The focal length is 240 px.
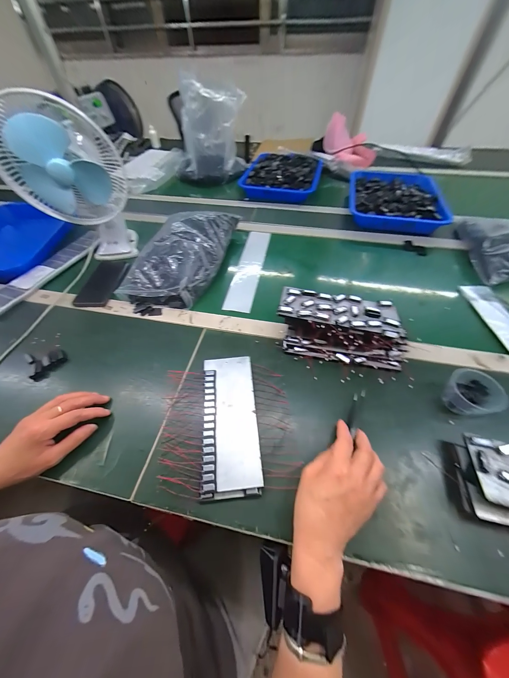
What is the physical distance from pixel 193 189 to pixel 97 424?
89.3cm

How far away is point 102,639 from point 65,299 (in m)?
0.567

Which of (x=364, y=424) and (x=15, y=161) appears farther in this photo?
(x=15, y=161)

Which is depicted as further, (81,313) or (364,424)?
(81,313)

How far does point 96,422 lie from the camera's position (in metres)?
0.358

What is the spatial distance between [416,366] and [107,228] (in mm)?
762

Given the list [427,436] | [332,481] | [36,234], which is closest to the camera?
[332,481]

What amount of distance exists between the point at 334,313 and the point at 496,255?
1.566 feet

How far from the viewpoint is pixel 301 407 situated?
378 millimetres

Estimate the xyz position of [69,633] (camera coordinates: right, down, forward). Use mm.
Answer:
(-131, 208, 167)

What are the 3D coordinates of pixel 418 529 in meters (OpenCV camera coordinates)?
(0.197, 0.229, 0.285)

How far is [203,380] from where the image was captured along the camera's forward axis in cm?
39.3

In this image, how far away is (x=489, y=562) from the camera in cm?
26.5

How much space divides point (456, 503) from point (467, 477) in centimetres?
3.6

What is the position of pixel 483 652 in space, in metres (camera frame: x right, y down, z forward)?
(0.405, 0.556, 0.420)

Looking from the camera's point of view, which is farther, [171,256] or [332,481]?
[171,256]

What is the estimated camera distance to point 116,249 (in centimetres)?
61.9

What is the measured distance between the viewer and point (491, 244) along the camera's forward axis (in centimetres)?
55.7

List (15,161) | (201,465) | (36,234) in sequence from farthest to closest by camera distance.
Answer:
(36,234) > (15,161) > (201,465)

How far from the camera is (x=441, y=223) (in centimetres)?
62.0

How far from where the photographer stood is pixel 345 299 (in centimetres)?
42.5

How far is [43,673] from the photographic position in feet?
0.464

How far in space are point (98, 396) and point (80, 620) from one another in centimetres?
26.1
